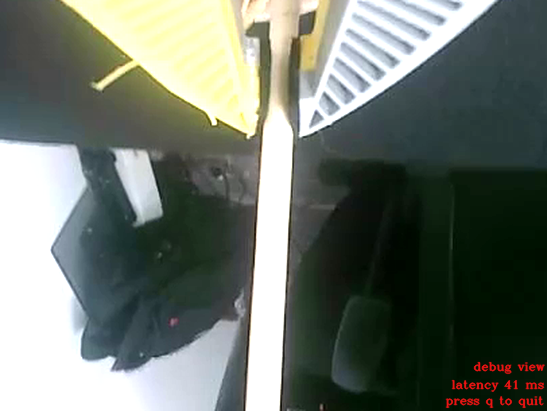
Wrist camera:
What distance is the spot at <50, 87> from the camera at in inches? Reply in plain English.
From the viewpoint of this photo, the spot at <50, 87> is 20.3 inches away.
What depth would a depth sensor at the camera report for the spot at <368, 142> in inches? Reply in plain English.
The camera sees the spot at <368, 142> at a depth of 19.3 inches.
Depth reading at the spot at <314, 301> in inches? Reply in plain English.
Looking through the camera, the spot at <314, 301> is about 34.7 inches away.
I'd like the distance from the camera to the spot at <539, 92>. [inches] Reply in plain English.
The spot at <539, 92> sits 17.3 inches from the camera.
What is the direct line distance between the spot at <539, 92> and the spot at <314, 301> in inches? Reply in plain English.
The vector from the spot at <539, 92> to the spot at <314, 301> has a length of 19.9 inches.
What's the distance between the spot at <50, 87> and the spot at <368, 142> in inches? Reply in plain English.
The distance of the spot at <50, 87> from the spot at <368, 142> is about 10.7 inches.
